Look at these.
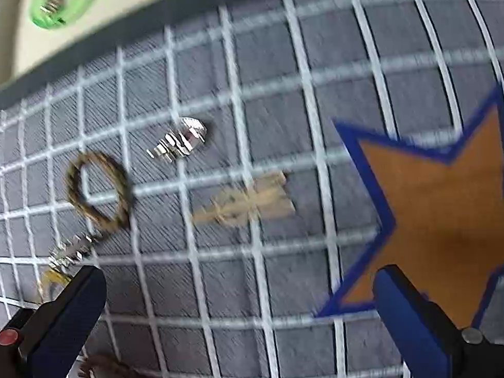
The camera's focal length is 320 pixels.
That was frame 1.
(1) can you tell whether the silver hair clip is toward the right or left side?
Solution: Left
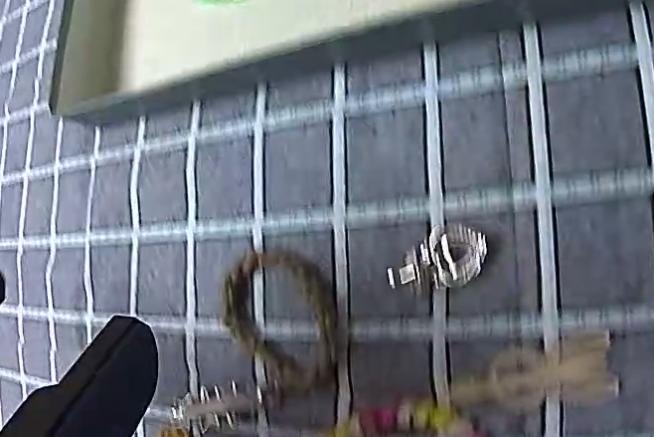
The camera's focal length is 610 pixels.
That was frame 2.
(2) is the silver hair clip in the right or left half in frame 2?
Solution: Right
